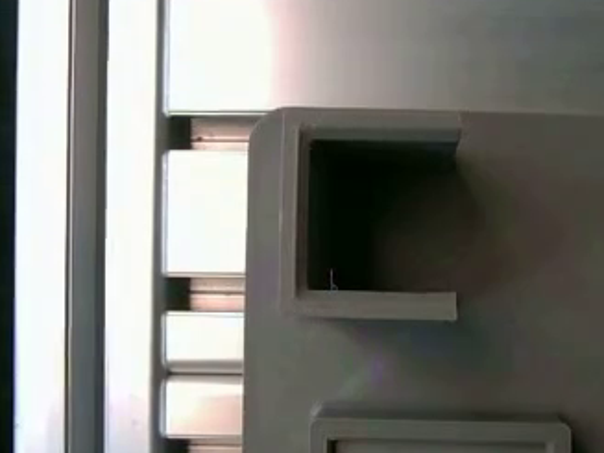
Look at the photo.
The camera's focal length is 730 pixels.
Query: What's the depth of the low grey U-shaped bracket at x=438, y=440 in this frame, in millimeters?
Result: 158 mm
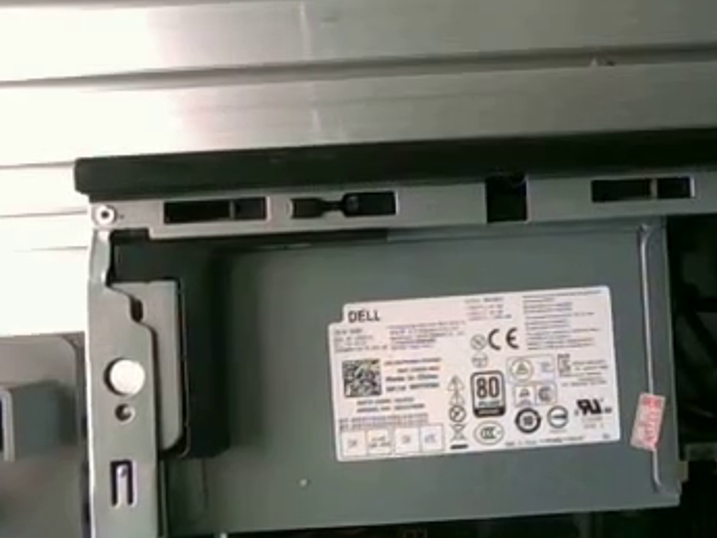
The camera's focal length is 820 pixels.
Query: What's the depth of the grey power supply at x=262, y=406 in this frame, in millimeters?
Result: 224 mm
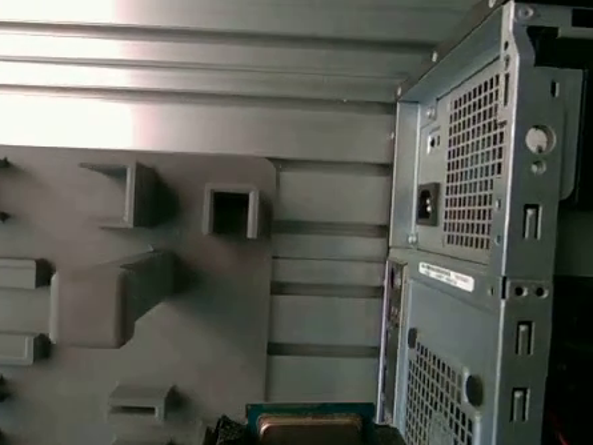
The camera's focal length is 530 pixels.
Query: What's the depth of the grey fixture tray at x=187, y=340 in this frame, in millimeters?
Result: 332 mm
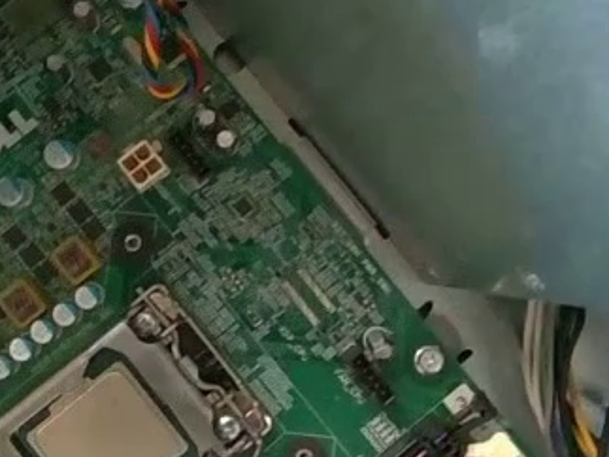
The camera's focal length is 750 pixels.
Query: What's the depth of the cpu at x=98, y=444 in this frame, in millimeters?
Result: 193 mm
